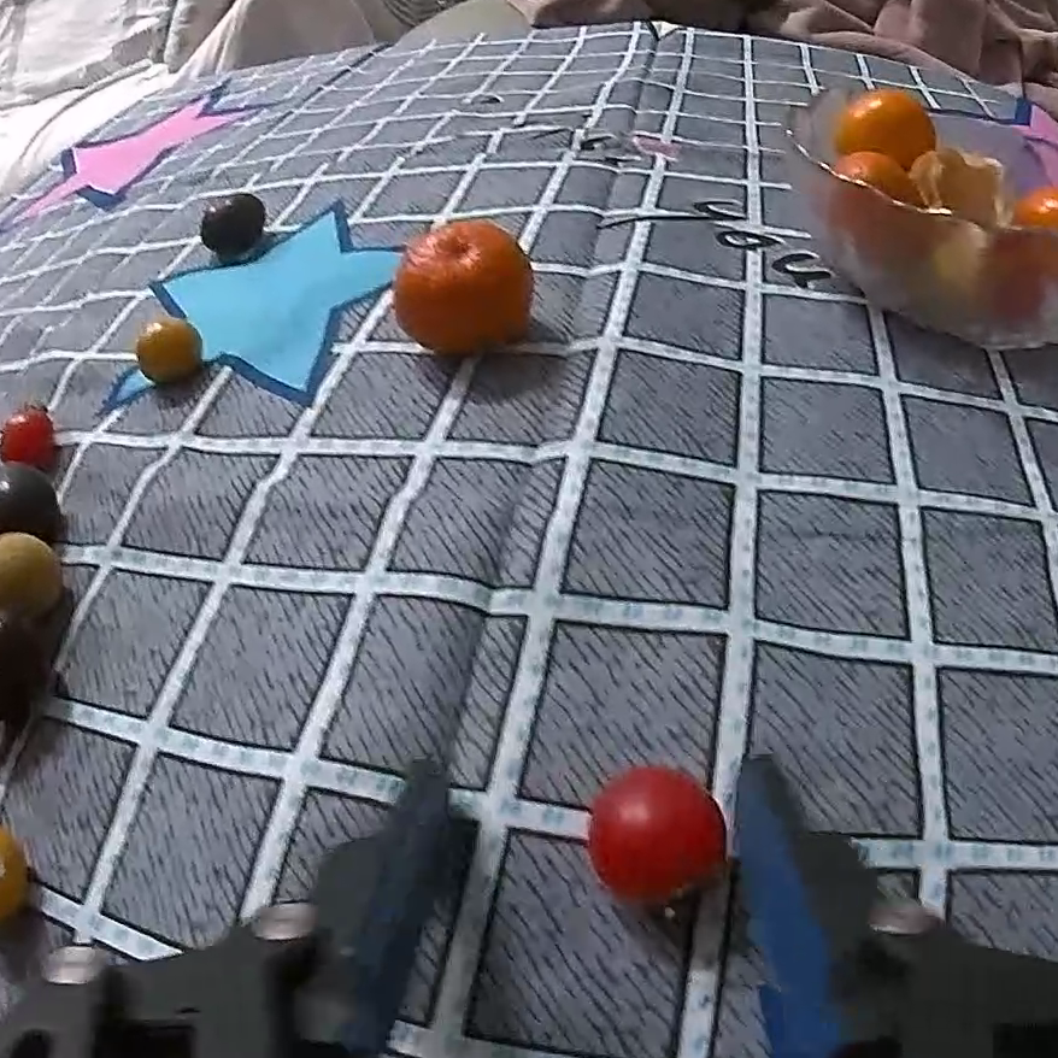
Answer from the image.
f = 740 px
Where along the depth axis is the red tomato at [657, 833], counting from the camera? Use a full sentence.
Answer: Relative to the camera, the red tomato at [657, 833] sits at a depth of 0.107 m.
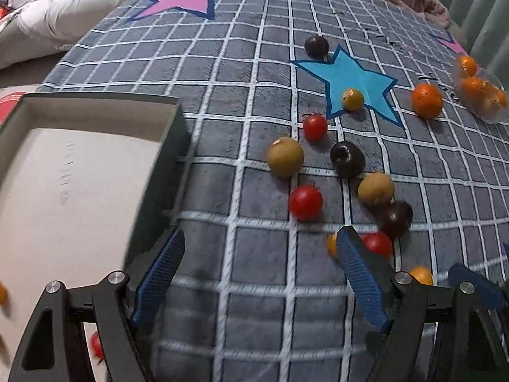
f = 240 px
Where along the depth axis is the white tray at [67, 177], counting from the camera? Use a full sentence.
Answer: Relative to the camera, the white tray at [67, 177] sits at a depth of 0.151 m.
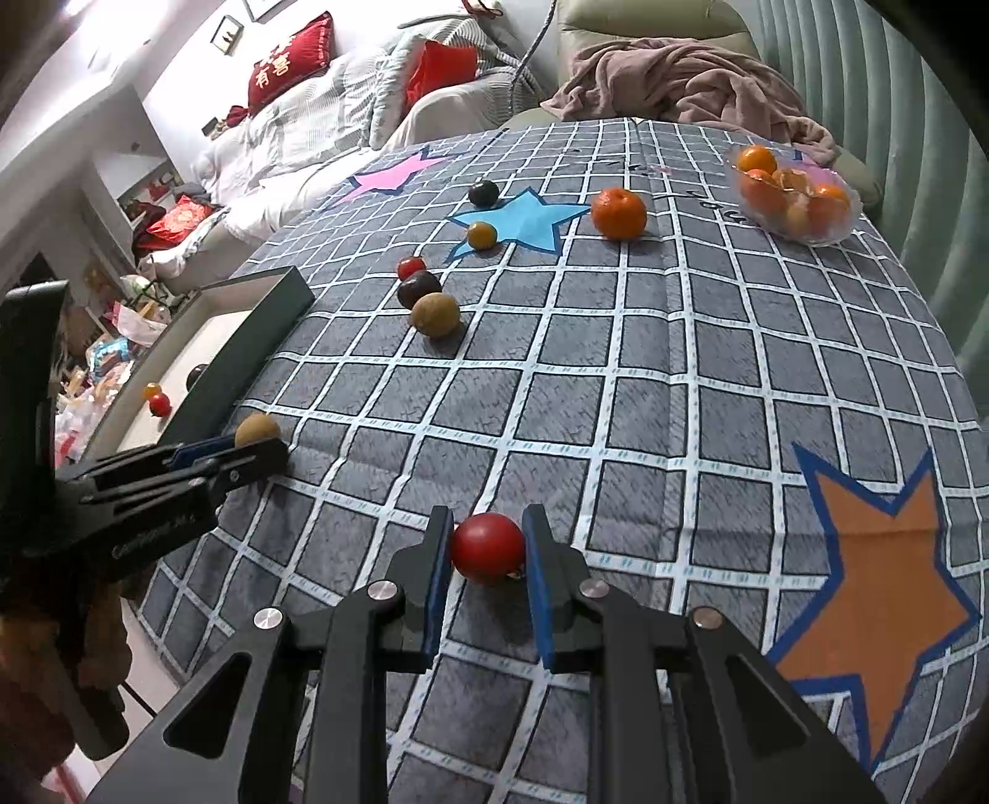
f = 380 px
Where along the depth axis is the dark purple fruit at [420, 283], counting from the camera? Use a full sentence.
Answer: Relative to the camera, the dark purple fruit at [420, 283] sits at a depth of 0.216 m.
